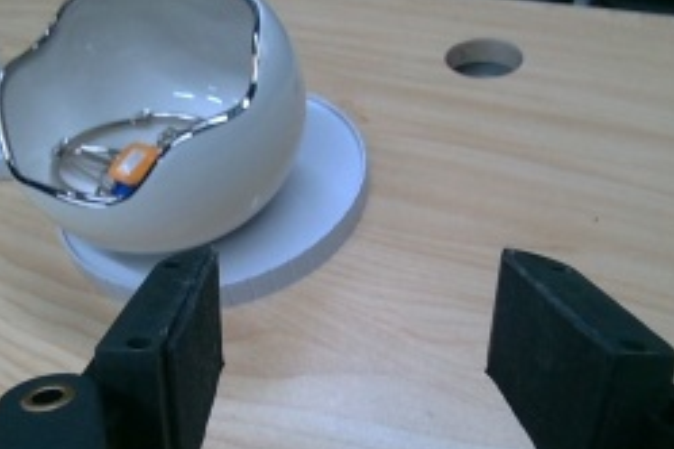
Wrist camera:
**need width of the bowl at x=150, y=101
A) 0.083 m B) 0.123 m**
B

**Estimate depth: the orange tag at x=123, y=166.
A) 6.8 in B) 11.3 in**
B

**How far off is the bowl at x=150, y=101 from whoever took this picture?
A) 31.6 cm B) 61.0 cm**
A

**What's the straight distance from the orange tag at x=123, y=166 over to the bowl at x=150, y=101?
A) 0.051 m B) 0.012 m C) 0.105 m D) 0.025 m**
A

